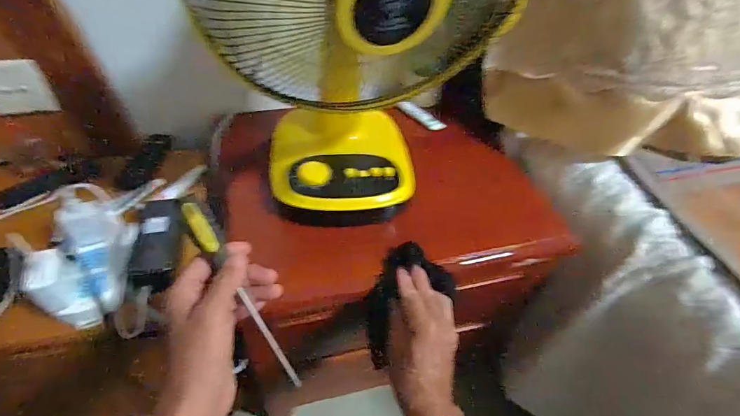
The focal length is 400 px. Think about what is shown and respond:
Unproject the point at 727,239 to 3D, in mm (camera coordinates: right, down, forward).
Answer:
(492, 44, 578)

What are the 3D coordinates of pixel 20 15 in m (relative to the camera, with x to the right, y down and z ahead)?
(-0.503, -0.277, 0.543)

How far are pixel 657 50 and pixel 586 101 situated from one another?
101 mm

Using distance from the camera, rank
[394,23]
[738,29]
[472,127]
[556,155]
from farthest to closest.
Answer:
[472,127] → [556,155] → [738,29] → [394,23]

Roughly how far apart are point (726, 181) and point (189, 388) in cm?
70.0

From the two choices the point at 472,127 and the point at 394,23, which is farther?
the point at 472,127

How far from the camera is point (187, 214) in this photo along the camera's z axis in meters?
0.339

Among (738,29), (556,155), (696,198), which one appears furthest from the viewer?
(556,155)

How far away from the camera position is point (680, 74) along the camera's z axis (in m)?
0.553

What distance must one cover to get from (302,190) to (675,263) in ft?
1.620

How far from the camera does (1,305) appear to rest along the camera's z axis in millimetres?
469

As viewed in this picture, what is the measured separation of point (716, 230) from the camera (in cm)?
58.0

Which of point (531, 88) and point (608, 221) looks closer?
point (608, 221)

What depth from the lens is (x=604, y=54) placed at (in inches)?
22.29

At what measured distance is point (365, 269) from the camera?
619mm

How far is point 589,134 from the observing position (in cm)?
63.4

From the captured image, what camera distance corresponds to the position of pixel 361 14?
0.336m

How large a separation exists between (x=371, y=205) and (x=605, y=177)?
349mm

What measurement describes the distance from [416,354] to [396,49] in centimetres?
30.8

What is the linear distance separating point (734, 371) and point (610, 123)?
0.346m

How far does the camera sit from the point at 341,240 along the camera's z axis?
62.0 cm

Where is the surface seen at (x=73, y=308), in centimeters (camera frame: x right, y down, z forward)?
(-36.0, 12.2, 46.3)

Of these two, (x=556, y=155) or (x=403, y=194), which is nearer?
(x=403, y=194)
